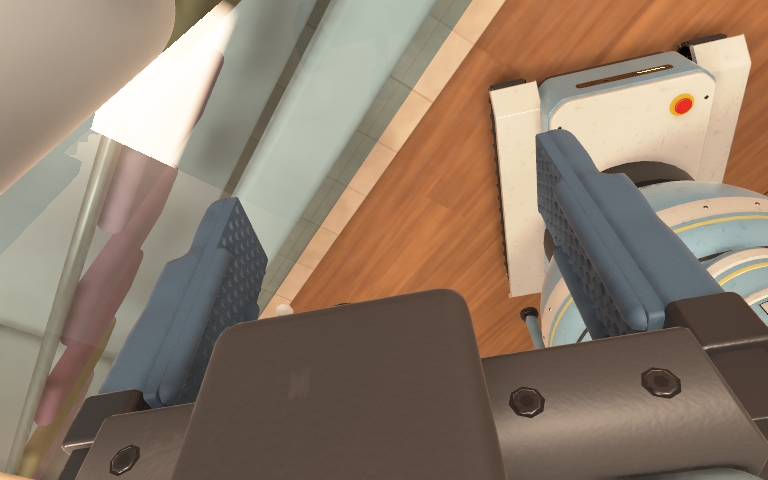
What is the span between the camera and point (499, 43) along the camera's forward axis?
1111 millimetres

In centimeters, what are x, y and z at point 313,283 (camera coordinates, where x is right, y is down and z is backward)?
(-23.2, 14.3, -156.8)

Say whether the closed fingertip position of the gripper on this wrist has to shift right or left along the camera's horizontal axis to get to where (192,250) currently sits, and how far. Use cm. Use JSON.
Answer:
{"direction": "left", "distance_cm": 5.6}

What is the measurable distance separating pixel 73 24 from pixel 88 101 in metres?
0.024

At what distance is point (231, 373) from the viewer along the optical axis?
0.053 metres

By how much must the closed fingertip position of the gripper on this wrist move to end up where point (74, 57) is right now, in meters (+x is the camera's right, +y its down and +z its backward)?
(-0.090, -0.039, 0.022)

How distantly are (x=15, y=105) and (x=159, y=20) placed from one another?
97mm

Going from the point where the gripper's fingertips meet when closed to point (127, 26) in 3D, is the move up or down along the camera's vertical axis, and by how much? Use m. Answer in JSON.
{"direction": "up", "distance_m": 0.062}

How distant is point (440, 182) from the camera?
4.395 ft

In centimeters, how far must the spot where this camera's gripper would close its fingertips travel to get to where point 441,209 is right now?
125.2

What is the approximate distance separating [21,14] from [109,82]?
4.4cm

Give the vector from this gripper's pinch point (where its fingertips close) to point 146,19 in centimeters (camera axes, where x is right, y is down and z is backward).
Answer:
(-9.2, -7.1, -2.2)

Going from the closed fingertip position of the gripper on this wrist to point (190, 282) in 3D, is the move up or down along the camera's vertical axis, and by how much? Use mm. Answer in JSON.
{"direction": "down", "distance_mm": 24}

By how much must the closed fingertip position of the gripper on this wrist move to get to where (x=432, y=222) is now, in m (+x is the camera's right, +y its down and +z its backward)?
(0.143, -0.040, -1.267)

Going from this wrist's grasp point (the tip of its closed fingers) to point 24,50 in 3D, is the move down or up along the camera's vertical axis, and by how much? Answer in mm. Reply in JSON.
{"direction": "up", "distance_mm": 34}

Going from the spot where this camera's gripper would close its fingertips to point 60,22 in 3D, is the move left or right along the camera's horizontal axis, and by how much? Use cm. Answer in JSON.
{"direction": "left", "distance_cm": 9.1}

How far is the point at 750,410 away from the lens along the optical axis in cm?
6.8

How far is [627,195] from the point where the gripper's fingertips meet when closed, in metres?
0.072

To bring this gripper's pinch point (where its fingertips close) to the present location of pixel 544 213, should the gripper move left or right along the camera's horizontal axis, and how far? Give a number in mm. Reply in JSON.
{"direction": "right", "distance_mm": 48}

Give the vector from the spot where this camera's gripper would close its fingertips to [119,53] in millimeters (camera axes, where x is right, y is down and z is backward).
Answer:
(-92, -51, -5)
